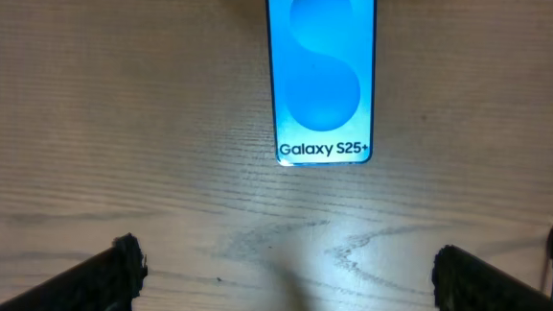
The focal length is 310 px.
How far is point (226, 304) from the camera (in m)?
0.306
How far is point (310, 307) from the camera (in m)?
0.301
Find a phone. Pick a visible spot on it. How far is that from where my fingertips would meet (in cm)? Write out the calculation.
Where the fingertips would meet: pixel (284, 263), depth ≈ 9.5 cm
Phone: pixel (320, 11), depth ≈ 21.5 cm
Ahead = object depth − fingertip depth = 21.5 − 9.5 = 12.0 cm
Right of the fingertips ≈ 2.4 cm
Down from the fingertips ≈ -13.1 cm
Straight-line distance = √(ahead² + right² + down²) = √(12.0² + 2.4² + (-13.1)²) = 17.9 cm
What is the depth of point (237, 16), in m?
0.228
